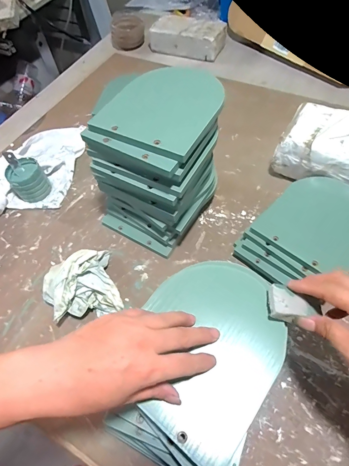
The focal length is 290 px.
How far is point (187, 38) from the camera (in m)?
0.831
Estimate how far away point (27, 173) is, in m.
0.550
